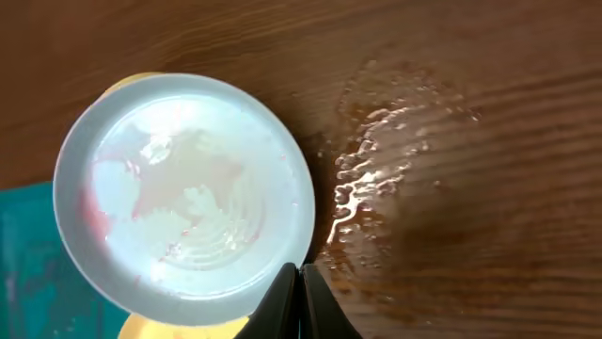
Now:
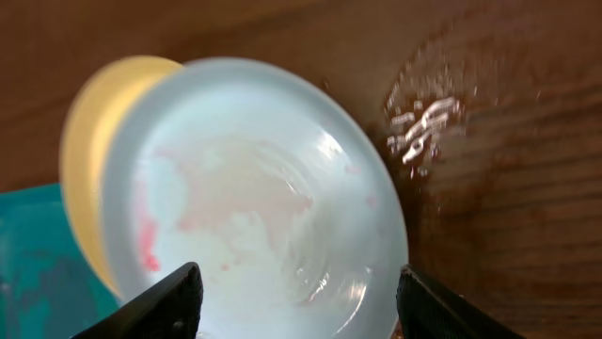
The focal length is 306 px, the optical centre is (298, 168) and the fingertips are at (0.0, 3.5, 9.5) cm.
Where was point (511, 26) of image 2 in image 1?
[420, 55]
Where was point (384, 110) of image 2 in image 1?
[336, 114]
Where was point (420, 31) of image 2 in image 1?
[360, 56]
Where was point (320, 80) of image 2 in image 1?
[288, 90]
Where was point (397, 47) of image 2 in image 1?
[344, 67]
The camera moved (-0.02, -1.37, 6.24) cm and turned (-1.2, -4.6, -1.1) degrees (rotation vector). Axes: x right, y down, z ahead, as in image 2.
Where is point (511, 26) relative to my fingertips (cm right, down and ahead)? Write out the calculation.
In image 1: (420, 55)
Lens distortion: small
Corrected for the turn = (420, 55) rotated by (1.2, 4.6, 1.1) degrees = (453, 46)
Shift in x = 453 − 511 = -58 px
Pixels from centre = 453 − 298 = 155 px
Depth = (focal length × move right − pixels from centre × move ahead) ÷ shift = (306 × (-0.02) − 155 × 6.24) ÷ (-58) = (-6.12 − 967.2) ÷ (-58) = -973.32 ÷ (-58) = 16.8 cm
Right of the camera = (x − centre x) × depth ÷ focal length = (511 − 298) × 16.8 ÷ 306 = 11.7 cm
Down from the camera = (y − centre y) × depth ÷ focal length = (26 − 168) × 16.8 ÷ 306 = -7.8 cm
From the fingertips = (right, down, depth) − fingertips = (11.7, -7.8, 16.8) − (0.0, 3.5, 9.5) = (11.7, -11.3, 7.3) cm
Between the fingers? no
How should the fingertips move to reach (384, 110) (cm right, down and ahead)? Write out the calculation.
In image 1: (336, 114)
Lens distortion: small
Corrected for the turn = (336, 114) rotated by (1.2, 4.6, 1.1) degrees = (363, 108)
Shift in x = 363 − 384 = -21 px
Pixels from centre = 363 − 298 = 65 px
Depth = (focal length × move right − pixels from centre × move ahead) ÷ shift = (306 × (-0.02) − 65 × 6.24) ÷ (-21) = (-6.12 − 405.6) ÷ (-21) = -411.72 ÷ (-21) = 19.6 cm
Right of the camera = (x − centre x) × depth ÷ focal length = (384 − 298) × 19.6 ÷ 306 = 5.5 cm
Down from the camera = (y − centre y) × depth ÷ focal length = (110 − 168) × 19.6 ÷ 306 = -3.7 cm
From the fingertips = (right, down, depth) − fingertips = (5.5, -3.7, 19.6) − (0.0, 3.5, 9.5) = (5.5, -7.2, 10.1) cm
Between the fingers? no
